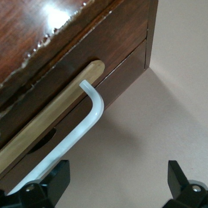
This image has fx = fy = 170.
The range from the camera to the white bar handle at [82, 125] is 0.13 metres.
The white bar handle at [82, 125] lies to the gripper's left.
